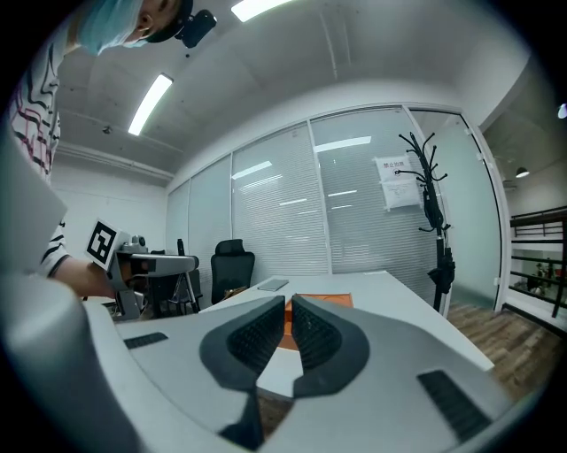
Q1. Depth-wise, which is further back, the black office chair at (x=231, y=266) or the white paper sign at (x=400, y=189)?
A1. the black office chair

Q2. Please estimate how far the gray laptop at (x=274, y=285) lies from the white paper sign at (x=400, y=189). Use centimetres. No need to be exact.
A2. approximately 131 centimetres

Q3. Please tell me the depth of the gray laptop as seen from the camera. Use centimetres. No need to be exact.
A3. approximately 95 centimetres

